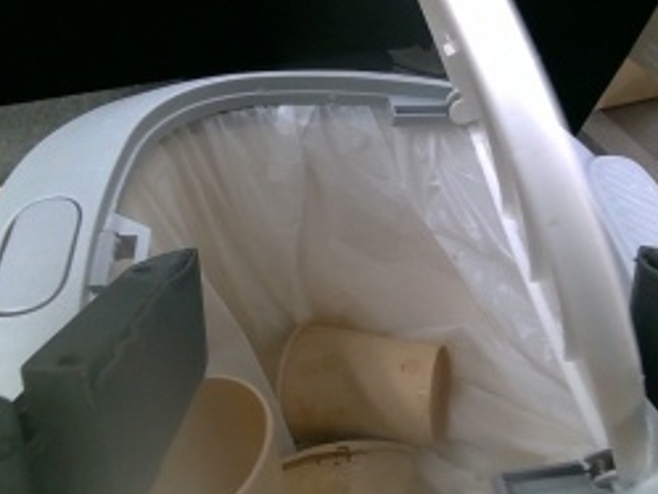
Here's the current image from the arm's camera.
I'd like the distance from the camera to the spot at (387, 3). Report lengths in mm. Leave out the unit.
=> 1424
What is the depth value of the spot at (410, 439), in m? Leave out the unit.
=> 0.297
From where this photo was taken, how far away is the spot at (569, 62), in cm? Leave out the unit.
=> 119.7
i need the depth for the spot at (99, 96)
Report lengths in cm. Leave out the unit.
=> 154.5
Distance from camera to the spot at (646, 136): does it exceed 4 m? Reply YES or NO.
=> NO
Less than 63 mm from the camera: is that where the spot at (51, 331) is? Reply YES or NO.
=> NO
